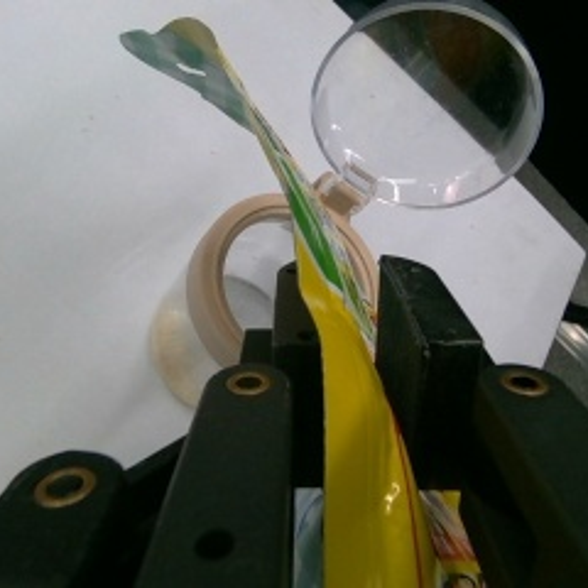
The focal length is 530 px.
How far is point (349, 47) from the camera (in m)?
0.179
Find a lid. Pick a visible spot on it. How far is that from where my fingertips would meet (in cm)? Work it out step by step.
Where the fingertips would meet: at (346, 303), depth ≈ 11.2 cm
Lid: at (427, 84), depth ≈ 19.5 cm
Ahead = object depth − fingertip depth = 19.5 − 11.2 = 8.3 cm
Right of the fingertips ≈ 3.7 cm
Down from the fingertips ≈ -7.9 cm
Distance = √(ahead² + right² + down²) = √(8.3² + 3.7² + (-7.9)²) = 12.0 cm
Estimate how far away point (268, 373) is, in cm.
7.9
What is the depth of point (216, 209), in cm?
30.8
